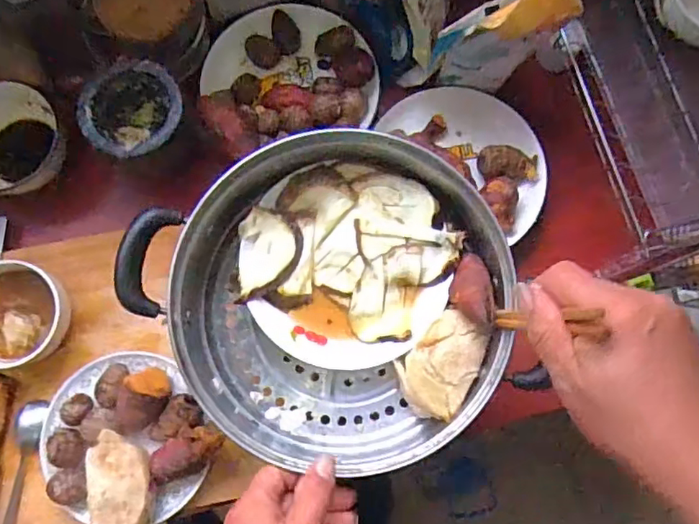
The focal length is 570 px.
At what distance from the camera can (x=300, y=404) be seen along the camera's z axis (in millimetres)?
523

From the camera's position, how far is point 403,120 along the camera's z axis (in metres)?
0.659

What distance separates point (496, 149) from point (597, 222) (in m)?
0.147

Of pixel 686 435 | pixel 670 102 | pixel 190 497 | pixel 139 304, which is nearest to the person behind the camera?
pixel 686 435

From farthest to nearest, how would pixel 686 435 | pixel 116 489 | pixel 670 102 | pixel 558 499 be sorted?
pixel 558 499 > pixel 670 102 > pixel 116 489 > pixel 686 435

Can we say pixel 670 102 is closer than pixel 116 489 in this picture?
No

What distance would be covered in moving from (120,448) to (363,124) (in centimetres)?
42.7

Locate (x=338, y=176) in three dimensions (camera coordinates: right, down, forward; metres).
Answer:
(-0.010, -0.078, 0.519)

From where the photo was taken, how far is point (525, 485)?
54.52 inches

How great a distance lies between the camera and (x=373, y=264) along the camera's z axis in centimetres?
51.2

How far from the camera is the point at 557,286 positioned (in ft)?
1.116

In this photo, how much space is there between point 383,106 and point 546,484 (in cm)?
107.5

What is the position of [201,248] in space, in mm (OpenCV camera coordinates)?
(-129, -12, 496)

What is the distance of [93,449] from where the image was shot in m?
0.534

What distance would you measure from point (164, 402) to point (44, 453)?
0.431 feet

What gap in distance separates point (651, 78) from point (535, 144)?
0.151m

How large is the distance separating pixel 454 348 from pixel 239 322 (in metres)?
0.203

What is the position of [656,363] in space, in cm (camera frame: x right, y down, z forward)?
(16.1, 5.3, 29.9)

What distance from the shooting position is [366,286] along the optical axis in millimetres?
516

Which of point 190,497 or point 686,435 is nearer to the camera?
point 686,435

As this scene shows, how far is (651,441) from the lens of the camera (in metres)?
0.290

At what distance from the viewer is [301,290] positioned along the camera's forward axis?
0.524 meters

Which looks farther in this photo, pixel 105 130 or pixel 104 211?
pixel 104 211
